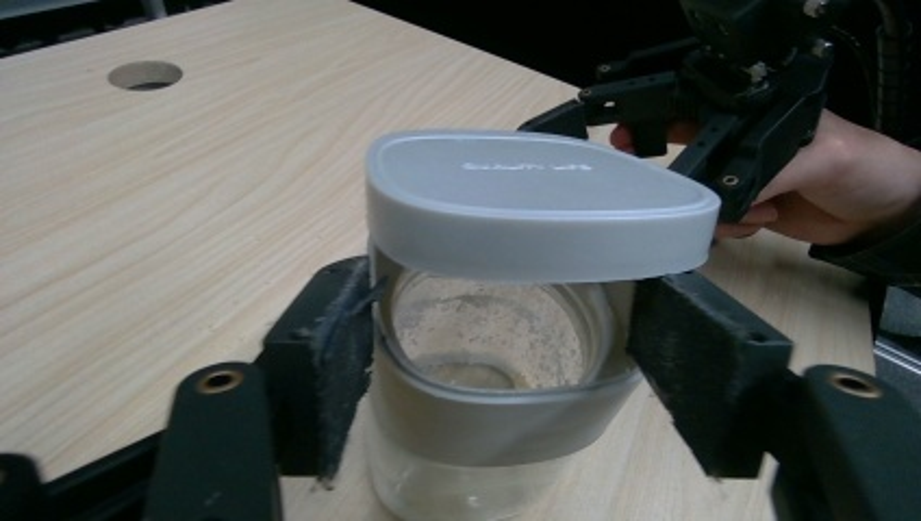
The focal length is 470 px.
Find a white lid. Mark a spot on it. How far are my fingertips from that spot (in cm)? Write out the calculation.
Where the fingertips would meet: pixel (500, 292), depth: about 11.4 cm
White lid: pixel (515, 207), depth: about 7.4 cm
Forward = object depth - fingertip depth = 7.4 - 11.4 = -4.0 cm
Right of the fingertips: about -0.1 cm
Down from the fingertips: about -1.6 cm
Straight-line distance = sqrt(forward^2 + right^2 + down^2) = sqrt((-4.0)^2 + (-0.1)^2 + (-1.6)^2) = 4.3 cm
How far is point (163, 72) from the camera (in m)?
0.371
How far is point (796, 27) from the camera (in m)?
0.178
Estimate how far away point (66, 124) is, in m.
0.302
